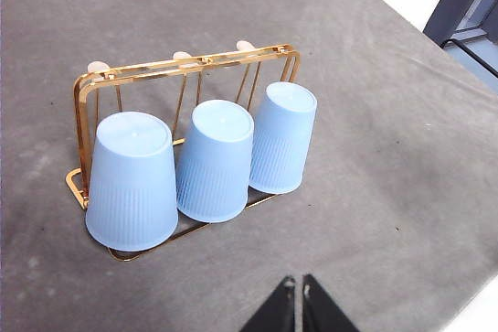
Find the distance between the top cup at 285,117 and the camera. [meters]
0.429 meters
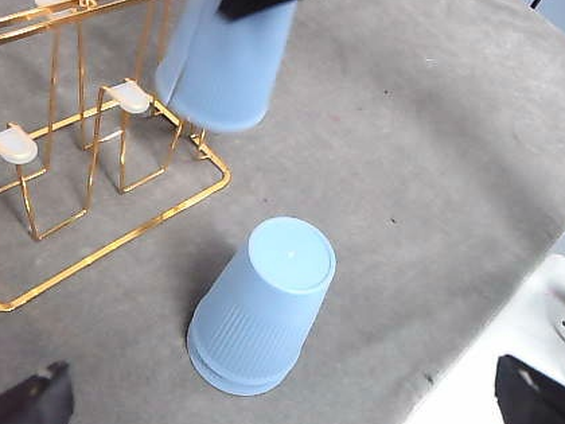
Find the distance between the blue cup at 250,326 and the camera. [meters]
0.384 meters
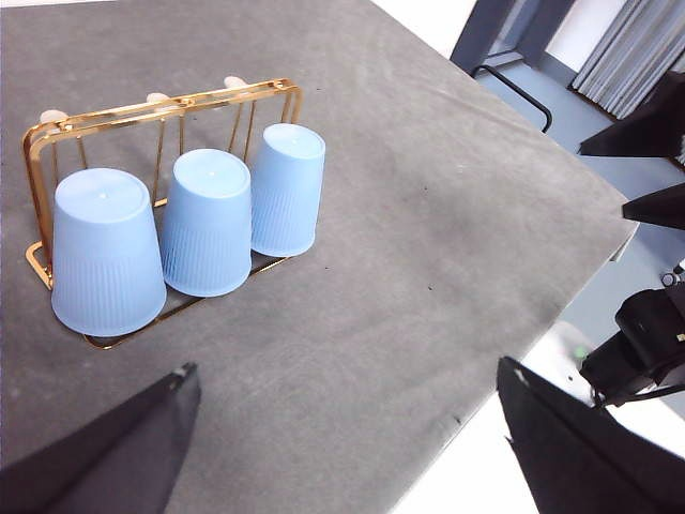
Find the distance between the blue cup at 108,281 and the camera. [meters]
0.341 meters
